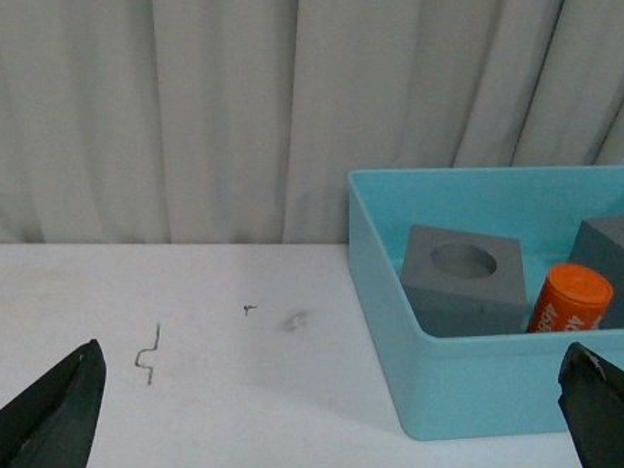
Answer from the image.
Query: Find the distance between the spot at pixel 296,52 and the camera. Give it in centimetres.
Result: Roughly 47.9 cm from the viewpoint.
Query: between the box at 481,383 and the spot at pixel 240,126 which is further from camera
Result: My answer is the spot at pixel 240,126.
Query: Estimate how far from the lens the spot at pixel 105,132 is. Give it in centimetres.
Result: About 51.4 cm from the camera.
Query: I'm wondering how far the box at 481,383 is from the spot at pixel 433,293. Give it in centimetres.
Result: It's about 7.3 cm.
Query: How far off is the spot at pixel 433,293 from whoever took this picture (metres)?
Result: I'd say 0.414 m.
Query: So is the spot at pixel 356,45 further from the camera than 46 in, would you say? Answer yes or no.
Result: no
